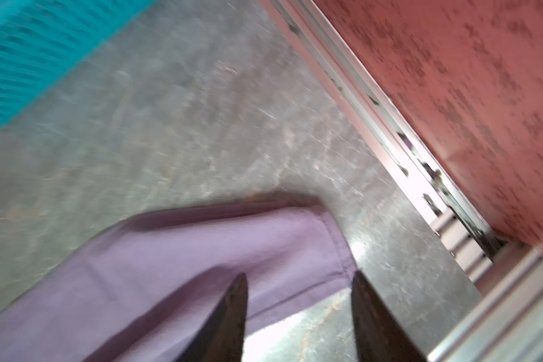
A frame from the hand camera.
Prompt: which direction should the robot hand go, and how much, to face the cloth located at 123,305 straight on
[centimeters]
Response: Adjust 19.3 centimeters to the left and 15.7 centimeters down.

Prompt: Let me know the depth of the teal perforated basket located at 51,8. [centimeters]
Response: That's 17.8 centimeters.

Prompt: how much do we shift the wrist sideways to center the fingers on the teal perforated basket located at 51,8
[centimeters]
Response: Roughly 19.7 centimeters to the left.

